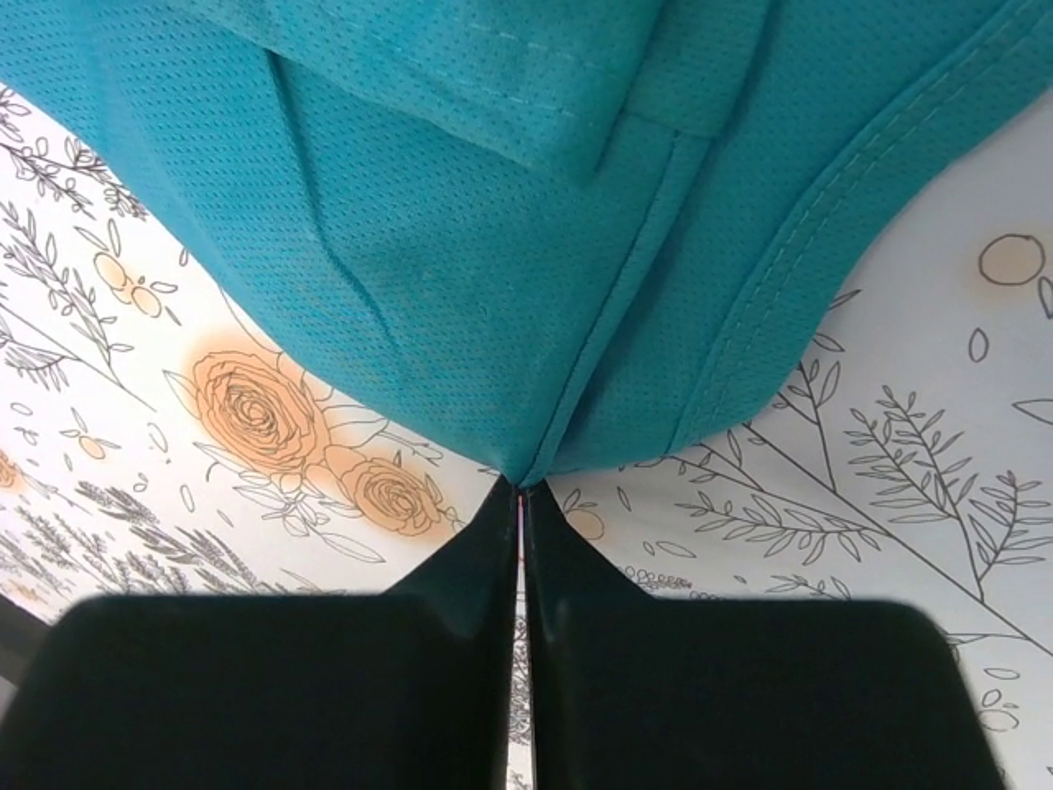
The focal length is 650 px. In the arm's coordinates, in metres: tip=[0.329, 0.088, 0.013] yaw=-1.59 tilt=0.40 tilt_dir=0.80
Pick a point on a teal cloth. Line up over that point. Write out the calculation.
Teal cloth: pixel (556, 231)
Where the gripper would land: (524, 477)
Gap right in the image ≈ 0.010 m
Gap up in the image ≈ 0.065 m
Image right, in the arm's axes = (cos(yaw), sin(yaw)) = (cos(-1.59), sin(-1.59)) = (-0.019, -1.000)
Image up, in the arm's axes = (-sin(yaw), cos(yaw)) = (1.000, -0.019)
Move = gap right * image right + gap up * image up = 0.010 * (-0.019, -1.000) + 0.065 * (1.000, -0.019) = (0.065, -0.011) m
Goal = tip + move = (0.329, 0.088) + (0.065, -0.011) = (0.394, 0.077) m
Distance to move = sqrt(0.065^2 + (-0.011)^2) = 0.066 m
Lined up to begin with (within 0.02 m)? 0.066 >= 0.02, so no
